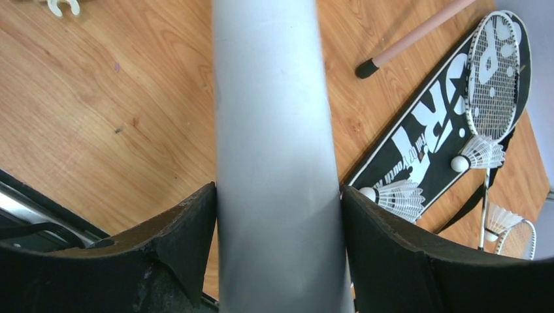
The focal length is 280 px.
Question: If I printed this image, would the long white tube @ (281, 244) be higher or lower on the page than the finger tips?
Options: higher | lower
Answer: lower

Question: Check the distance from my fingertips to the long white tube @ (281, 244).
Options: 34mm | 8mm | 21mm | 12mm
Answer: 34mm

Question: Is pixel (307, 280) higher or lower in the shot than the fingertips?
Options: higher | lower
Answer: lower

